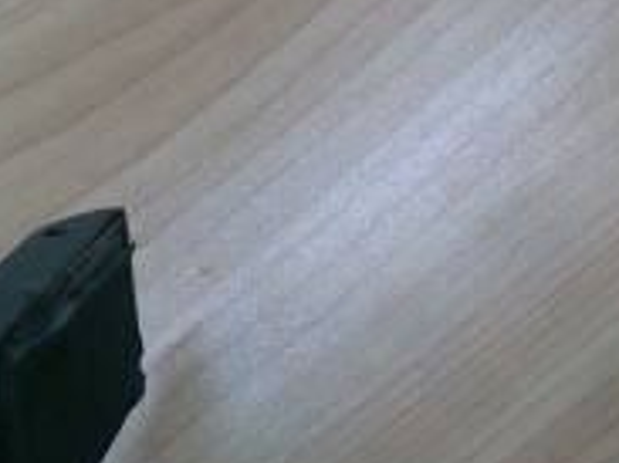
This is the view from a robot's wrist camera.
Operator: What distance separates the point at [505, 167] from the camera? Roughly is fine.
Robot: That's 14 cm.
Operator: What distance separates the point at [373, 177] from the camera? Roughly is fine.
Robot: That's 14 cm.
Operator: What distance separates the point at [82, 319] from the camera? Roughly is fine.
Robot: That's 9 cm.
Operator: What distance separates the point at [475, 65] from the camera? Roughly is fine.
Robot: That's 15 cm.
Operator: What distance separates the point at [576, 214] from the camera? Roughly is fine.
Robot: That's 14 cm.
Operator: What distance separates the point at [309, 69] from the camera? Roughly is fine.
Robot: That's 15 cm.
